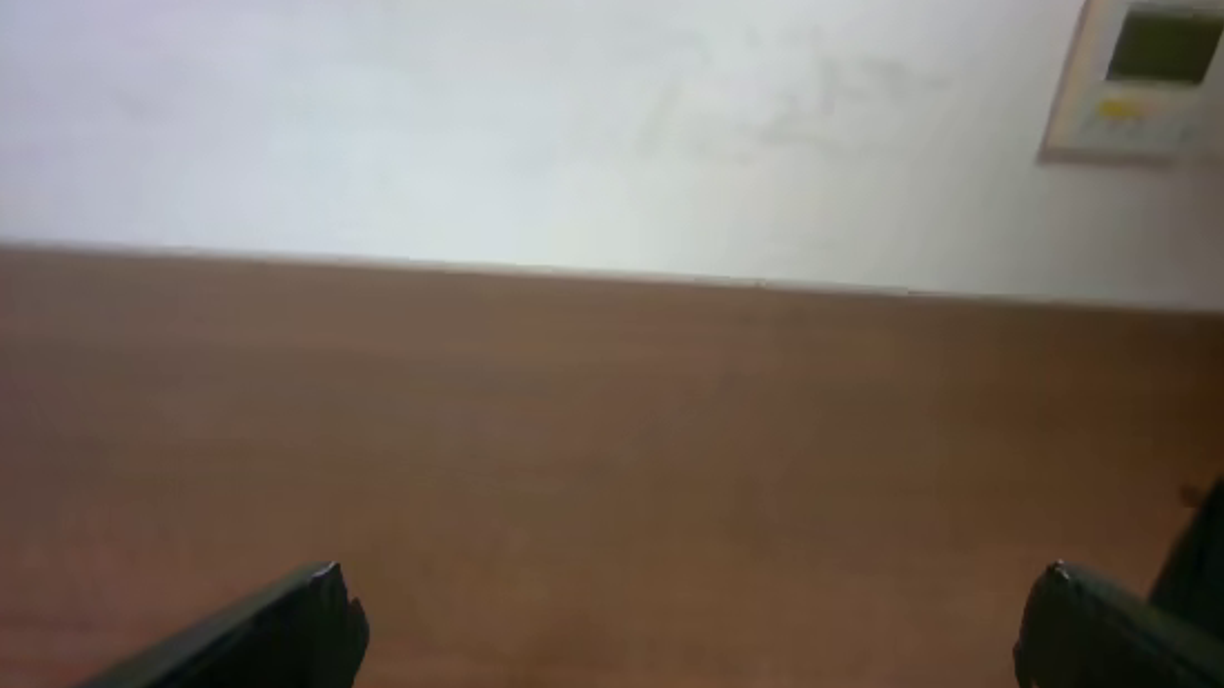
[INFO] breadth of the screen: 2 inches
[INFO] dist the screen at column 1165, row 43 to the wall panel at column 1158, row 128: 3 inches
